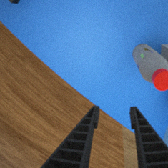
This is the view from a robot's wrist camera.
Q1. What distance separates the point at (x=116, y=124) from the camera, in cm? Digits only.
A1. 101.2

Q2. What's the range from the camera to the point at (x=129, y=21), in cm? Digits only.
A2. 27.7

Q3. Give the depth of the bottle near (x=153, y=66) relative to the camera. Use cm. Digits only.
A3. 18.4

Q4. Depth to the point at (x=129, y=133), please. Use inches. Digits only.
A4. 51.8

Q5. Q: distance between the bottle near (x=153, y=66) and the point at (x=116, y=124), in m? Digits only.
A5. 0.907

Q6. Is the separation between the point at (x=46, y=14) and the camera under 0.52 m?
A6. Yes.

